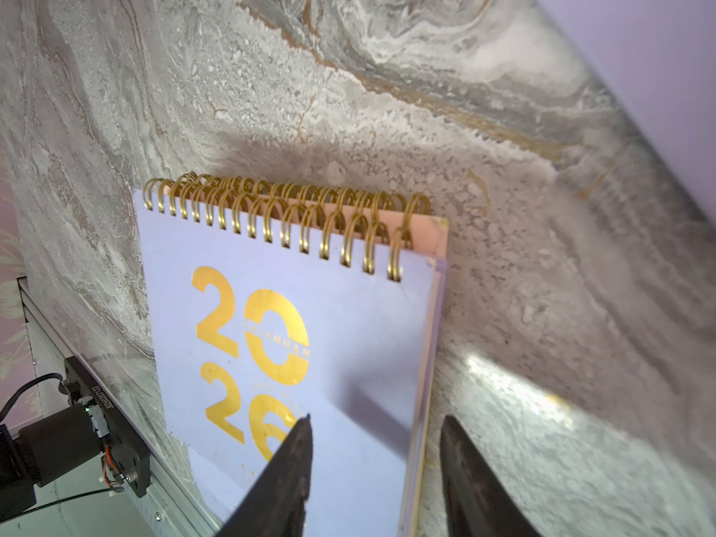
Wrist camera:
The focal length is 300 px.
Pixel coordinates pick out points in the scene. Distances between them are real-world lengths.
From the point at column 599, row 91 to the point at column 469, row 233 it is 5.2 centimetres.
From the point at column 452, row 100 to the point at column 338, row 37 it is 5.6 centimetres.
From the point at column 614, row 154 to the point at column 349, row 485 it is 13.4 centimetres.
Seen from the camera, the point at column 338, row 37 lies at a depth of 12.2 centimetres.
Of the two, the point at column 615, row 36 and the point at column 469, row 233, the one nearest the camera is the point at column 615, row 36.
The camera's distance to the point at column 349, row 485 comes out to 11.4 centimetres.
